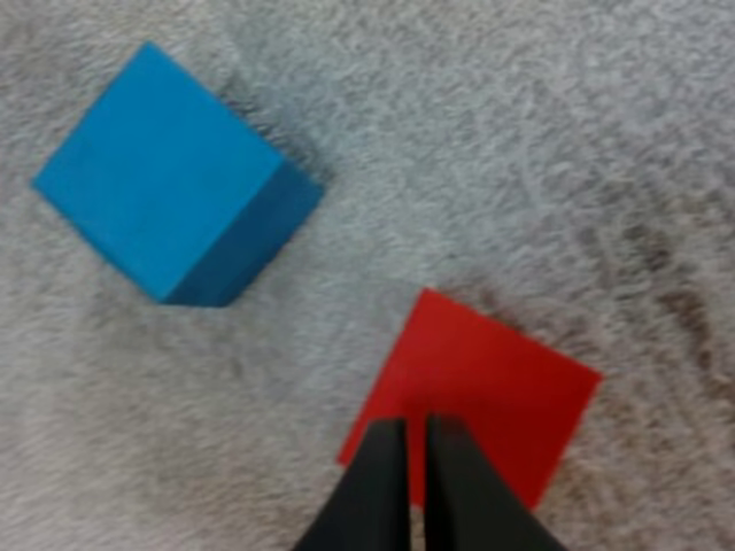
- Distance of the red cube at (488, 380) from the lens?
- 13.0 centimetres.
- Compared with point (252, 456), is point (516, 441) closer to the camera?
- Yes.
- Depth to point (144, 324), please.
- 17.7 centimetres.
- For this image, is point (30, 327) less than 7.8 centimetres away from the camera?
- No.
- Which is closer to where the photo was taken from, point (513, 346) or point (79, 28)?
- Point (513, 346).
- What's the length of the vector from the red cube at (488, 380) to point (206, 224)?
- 6.2 centimetres.
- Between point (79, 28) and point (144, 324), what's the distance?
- 7.9 centimetres.
